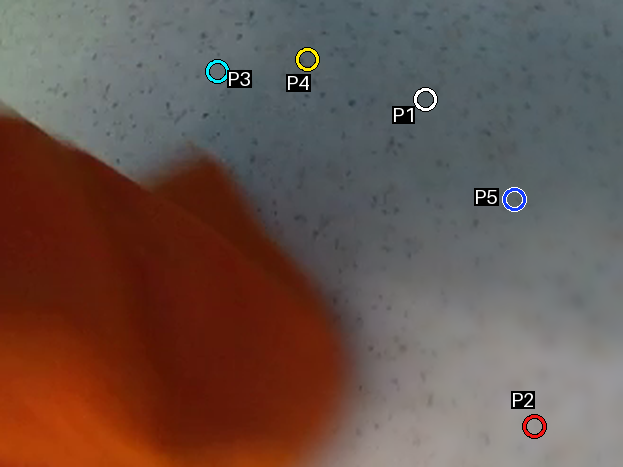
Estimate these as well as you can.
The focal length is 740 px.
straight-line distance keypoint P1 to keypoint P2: 13 cm
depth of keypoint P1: 29 cm
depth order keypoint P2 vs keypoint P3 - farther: keypoint P3
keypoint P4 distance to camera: 32 cm
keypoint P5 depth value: 26 cm
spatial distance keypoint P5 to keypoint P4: 12 cm
